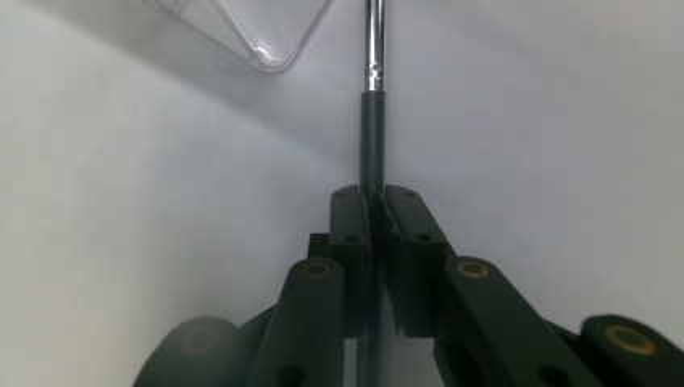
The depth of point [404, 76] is 11 cm.
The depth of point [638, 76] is 11 cm.
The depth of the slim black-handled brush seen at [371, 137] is 11 cm.
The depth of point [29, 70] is 12 cm.
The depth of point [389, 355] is 10 cm.
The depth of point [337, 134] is 11 cm.
